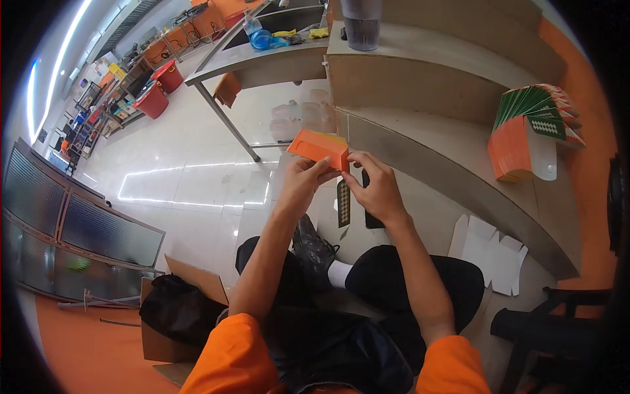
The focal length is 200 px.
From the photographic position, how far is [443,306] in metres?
0.25

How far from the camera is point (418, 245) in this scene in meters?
0.29

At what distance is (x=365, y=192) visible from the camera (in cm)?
31.2

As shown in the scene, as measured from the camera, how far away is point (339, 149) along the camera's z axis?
34.4 cm

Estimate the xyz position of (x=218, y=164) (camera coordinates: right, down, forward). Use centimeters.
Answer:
(-78.0, -32.0, 147.8)

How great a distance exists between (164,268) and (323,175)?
160.0 cm

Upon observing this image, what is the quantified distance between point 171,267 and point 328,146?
697mm

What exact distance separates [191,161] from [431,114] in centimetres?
185.5

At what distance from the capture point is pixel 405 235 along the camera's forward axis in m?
0.29

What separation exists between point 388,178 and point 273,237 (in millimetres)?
202

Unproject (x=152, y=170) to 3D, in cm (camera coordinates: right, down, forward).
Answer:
(-175.5, -35.9, 165.5)

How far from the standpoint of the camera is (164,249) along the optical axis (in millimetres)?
1225

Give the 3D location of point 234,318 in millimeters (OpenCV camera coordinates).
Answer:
(-138, 197, 287)

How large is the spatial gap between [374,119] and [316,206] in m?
0.36

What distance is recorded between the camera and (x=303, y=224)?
1.983ft

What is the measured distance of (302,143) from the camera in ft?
1.12

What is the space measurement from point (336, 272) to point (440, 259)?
28.4cm

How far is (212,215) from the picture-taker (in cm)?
134.3
